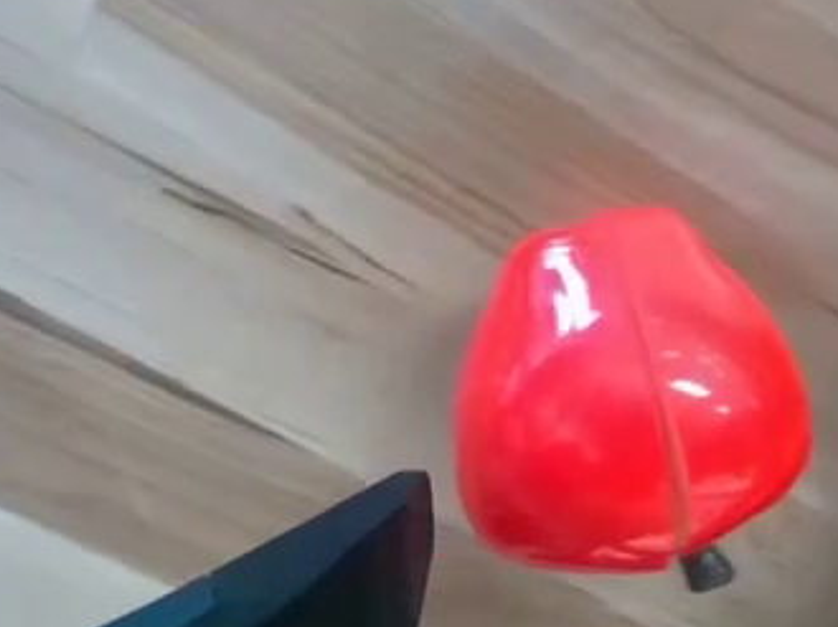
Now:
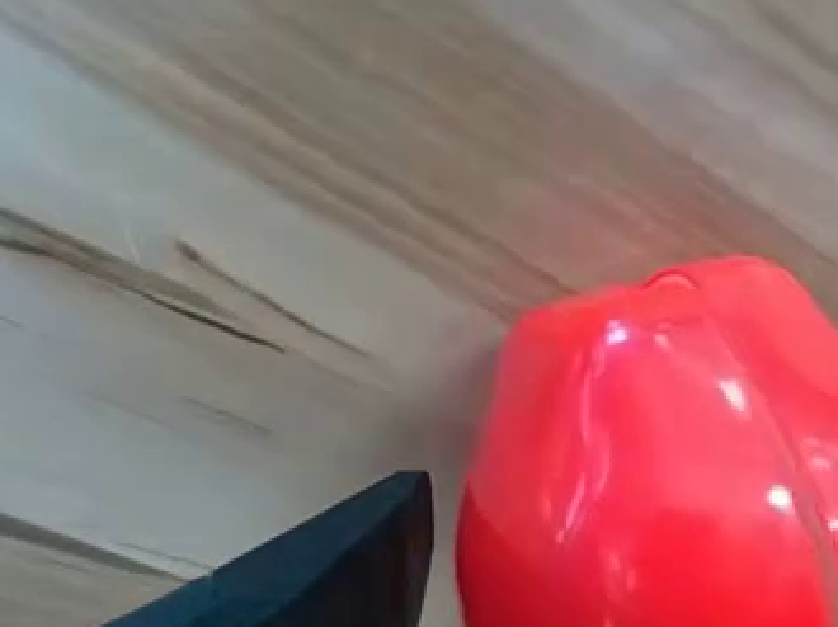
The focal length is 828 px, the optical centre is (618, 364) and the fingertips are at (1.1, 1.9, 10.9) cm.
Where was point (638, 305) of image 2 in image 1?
[574, 235]
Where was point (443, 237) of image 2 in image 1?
[471, 207]
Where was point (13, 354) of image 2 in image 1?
[200, 279]
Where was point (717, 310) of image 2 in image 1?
[629, 239]
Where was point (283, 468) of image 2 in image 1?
[356, 363]
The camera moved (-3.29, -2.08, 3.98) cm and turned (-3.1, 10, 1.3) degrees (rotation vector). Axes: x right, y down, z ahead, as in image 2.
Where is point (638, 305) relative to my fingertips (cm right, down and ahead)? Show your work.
Match in image 1: (574, 235)
Lens distortion: small
Corrected for the turn = (574, 235) rotated by (3.1, -10, -1.3) degrees = (421, 187)
Parallax in x = 421 − 638 = -217 px
Pixels from centre = 421 − 618 = -197 px
Depth = (focal length × move right − pixels from centre × move ahead) / parallax = (828 × (-3.29) − (-197) × 3.98) / (-217) = (-2724.12 − (-784.06)) / (-217) = -1940.06 / (-217) = 8.9 cm
Right of the camera = (x − centre x) × depth / focal length = (638 − 618) × 8.9 / 828 = 0.2 cm
Down from the camera = (y − centre y) × depth / focal length = (305 − 364) × 8.9 / 828 = -0.6 cm
From the fingertips = (right, down, depth) − fingertips = (0.2, -0.6, 8.9) − (1.1, 1.9, 10.9) = (-0.9, -2.5, -2.0) cm
If I closed now, would that point be between the fingertips? no
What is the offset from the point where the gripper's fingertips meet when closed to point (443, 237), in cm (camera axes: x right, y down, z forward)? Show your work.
Match in image 1: (471, 207)
Lens distortion: small
Corrected for the turn = (471, 207) rotated by (3.1, -10, -1.3) degrees = (308, 156)
Parallax in x = 308 − 443 = -135 px
Pixels from centre = 308 − 618 = -310 px
Depth = (focal length × move right − pixels from centre × move ahead) / parallax = (828 × (-3.29) − (-310) × 3.98) / (-135) = (-2724.12 − (-1233.8)) / (-135) = -1490.32 / (-135) = 11.0 cm
Right of the camera = (x − centre x) × depth / focal length = (443 − 618) × 11.0 / 828 = -2.3 cm
Down from the camera = (y − centre y) × depth / focal length = (237 − 364) × 11.0 / 828 = -1.7 cm
From the fingertips = (right, down, depth) − fingertips = (-2.3, -1.7, 11.0) − (1.1, 1.9, 10.9) = (-3.4, -3.6, 0.1) cm
If I closed now, would that point be between the fingertips? no
